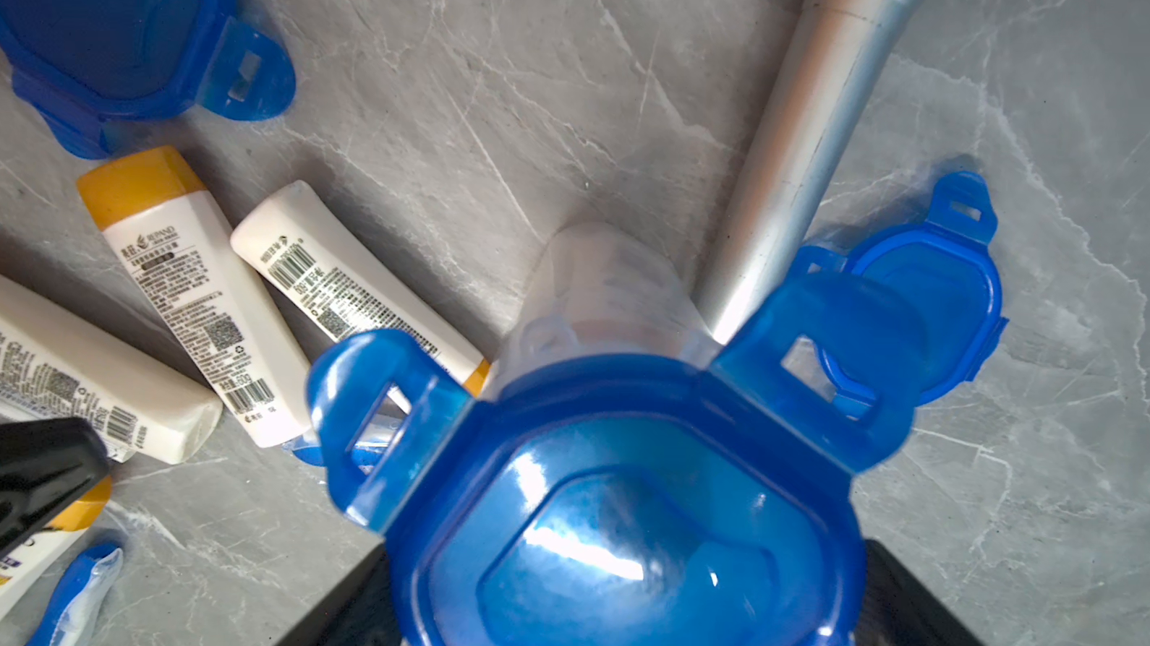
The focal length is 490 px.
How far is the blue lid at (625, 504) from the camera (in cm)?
8.3
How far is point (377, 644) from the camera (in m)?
0.084
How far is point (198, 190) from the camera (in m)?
0.191
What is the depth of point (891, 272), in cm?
21.8
